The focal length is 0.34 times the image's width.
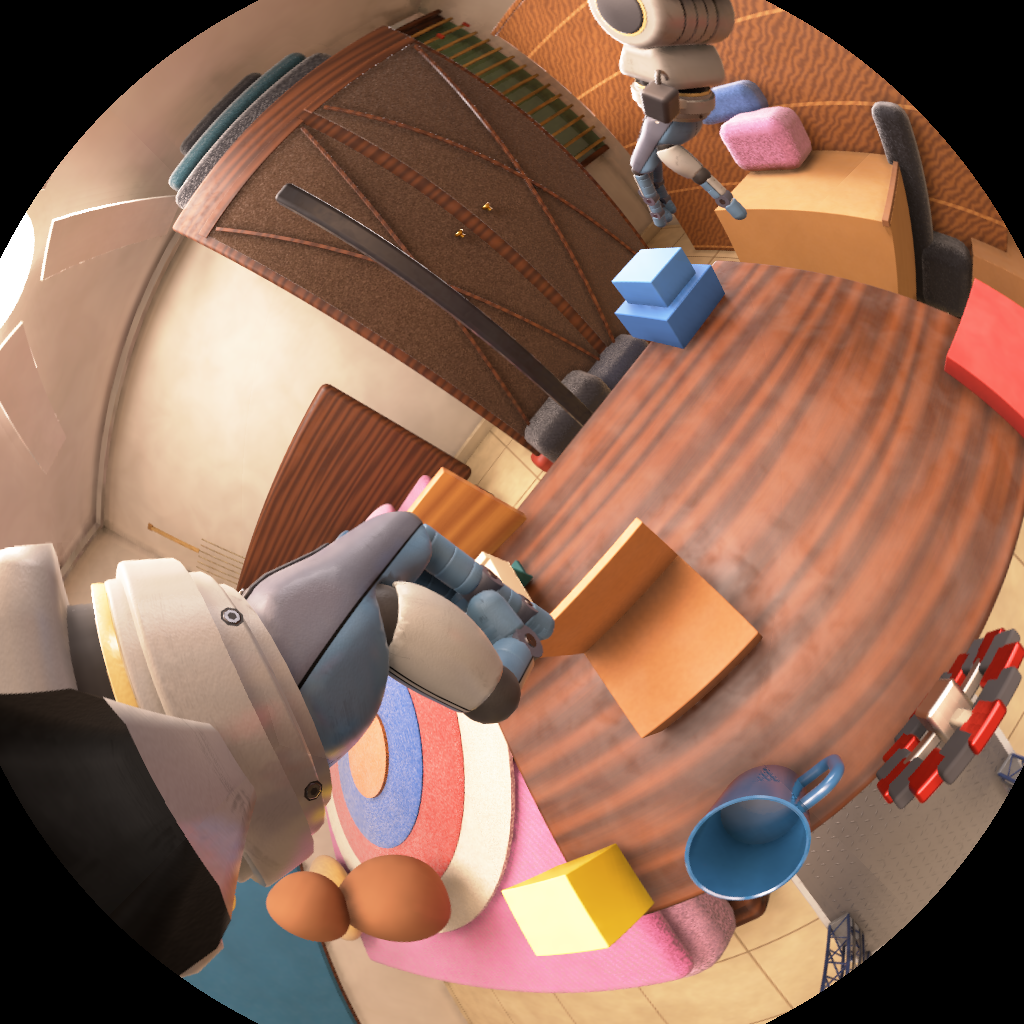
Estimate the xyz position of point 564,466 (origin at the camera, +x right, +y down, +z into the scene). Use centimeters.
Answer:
(8.0, -6.9, 51.5)

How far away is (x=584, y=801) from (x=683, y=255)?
0.70 meters

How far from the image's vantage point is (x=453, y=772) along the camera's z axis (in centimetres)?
69.8

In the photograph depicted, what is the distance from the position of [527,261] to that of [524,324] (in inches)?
10.86

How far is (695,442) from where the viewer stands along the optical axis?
36.4 cm

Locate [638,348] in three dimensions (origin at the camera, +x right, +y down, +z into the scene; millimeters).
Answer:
(567, -733, 1354)

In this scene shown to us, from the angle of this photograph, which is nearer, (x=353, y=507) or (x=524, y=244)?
(x=524, y=244)

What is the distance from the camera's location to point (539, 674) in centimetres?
39.3

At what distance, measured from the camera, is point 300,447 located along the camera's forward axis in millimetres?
1462

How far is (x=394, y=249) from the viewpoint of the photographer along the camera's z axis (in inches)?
21.97

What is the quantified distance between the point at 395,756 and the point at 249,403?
7.030 feet

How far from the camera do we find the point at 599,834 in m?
0.24

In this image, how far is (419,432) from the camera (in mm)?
2295

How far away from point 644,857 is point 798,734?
18.9 cm

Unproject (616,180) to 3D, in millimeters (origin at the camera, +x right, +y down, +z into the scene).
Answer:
(800, -2537, 1673)

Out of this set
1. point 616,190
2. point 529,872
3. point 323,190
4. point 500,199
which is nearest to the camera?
point 529,872

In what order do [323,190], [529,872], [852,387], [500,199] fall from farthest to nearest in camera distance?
[500,199]
[323,190]
[529,872]
[852,387]

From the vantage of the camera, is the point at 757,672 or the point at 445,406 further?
the point at 445,406

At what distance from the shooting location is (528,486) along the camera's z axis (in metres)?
1.84

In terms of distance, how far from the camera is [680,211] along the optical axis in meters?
1.33

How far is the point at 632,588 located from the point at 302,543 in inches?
76.93

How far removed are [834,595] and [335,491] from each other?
1905mm

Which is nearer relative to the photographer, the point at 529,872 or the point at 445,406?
the point at 529,872
